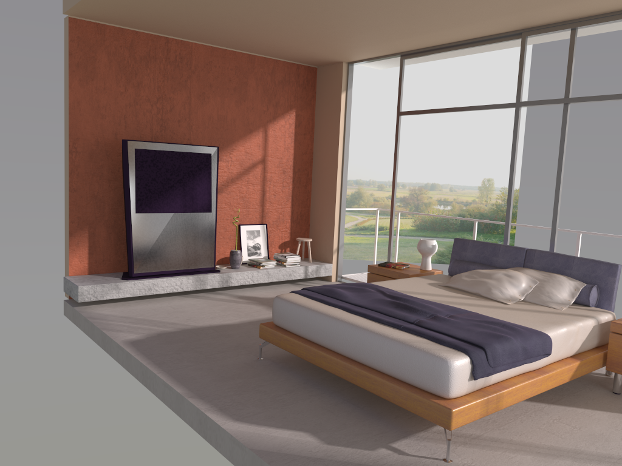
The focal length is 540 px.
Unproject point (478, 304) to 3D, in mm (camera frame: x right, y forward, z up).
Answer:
(1379, 4424, -591)

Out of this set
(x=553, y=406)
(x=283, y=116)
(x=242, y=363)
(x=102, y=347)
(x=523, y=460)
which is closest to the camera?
(x=523, y=460)

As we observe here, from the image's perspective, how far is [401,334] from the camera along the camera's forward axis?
3.51 m

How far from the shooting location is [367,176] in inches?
967

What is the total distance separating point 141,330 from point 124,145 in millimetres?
2158

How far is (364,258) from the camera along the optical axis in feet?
81.9

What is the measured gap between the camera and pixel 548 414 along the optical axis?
372 cm

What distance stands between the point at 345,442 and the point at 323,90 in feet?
19.0

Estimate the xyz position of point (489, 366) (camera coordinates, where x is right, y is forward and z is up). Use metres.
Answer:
(1.08, 3.24, -0.81)

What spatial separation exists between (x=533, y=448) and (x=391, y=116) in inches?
871

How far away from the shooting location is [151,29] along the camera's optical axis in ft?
20.7

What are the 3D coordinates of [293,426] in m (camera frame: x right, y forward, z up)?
(-0.11, 3.37, -1.21)

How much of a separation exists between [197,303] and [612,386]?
14.0 ft

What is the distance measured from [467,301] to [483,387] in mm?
1293

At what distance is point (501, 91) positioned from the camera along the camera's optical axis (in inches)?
946

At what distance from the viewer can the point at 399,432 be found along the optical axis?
3.35 meters

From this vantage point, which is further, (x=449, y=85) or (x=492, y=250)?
(x=449, y=85)

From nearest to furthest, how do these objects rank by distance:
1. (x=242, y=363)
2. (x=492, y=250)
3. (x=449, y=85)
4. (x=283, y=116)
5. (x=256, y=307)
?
(x=242, y=363)
(x=492, y=250)
(x=256, y=307)
(x=283, y=116)
(x=449, y=85)

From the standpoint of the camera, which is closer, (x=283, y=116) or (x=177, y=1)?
(x=177, y=1)

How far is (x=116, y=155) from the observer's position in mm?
6351

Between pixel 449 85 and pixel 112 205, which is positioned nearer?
pixel 112 205

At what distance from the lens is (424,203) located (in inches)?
970

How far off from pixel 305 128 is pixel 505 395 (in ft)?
18.1
